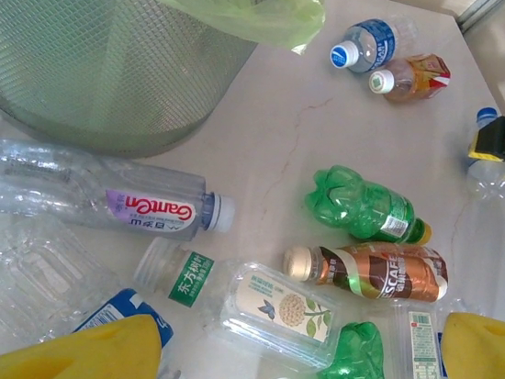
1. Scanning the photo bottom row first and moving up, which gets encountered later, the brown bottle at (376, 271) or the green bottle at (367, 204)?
the green bottle
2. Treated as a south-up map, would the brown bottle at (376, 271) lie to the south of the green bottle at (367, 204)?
no
